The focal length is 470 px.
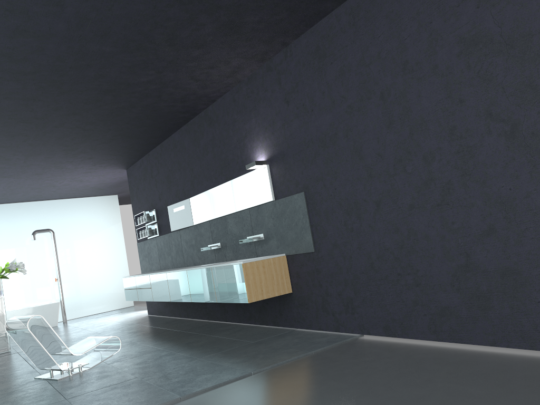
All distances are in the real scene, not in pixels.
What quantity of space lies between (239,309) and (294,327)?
61.2 inches

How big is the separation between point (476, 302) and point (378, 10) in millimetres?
3086

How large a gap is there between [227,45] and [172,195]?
15.1 ft

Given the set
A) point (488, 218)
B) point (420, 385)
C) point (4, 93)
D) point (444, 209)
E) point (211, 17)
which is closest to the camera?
point (420, 385)

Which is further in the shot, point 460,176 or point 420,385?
point 460,176

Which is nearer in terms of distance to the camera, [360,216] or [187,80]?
[360,216]

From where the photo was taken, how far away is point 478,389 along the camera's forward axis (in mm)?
3322

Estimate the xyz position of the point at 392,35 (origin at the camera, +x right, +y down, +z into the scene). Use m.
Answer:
(1.24, -1.81, 4.77)

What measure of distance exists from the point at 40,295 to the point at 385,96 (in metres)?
12.8

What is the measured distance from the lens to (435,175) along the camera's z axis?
4.51m

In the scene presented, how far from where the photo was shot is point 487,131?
4.04 m

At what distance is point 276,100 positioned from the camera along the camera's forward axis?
6497 mm

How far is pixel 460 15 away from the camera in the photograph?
13.6 feet

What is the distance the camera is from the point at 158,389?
4.71 meters

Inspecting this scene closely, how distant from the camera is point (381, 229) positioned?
5.15 meters

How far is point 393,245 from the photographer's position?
16.5 ft

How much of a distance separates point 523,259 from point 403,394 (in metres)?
1.53

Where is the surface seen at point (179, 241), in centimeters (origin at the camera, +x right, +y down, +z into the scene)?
(-190, 60, 975)

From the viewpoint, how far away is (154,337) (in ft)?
26.5

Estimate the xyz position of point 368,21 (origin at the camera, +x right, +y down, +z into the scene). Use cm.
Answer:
(105, -204, 501)

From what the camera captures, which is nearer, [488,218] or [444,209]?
[488,218]

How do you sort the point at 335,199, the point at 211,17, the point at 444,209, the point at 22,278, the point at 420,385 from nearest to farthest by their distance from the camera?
1. the point at 420,385
2. the point at 444,209
3. the point at 211,17
4. the point at 335,199
5. the point at 22,278

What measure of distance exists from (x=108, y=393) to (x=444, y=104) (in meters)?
4.44
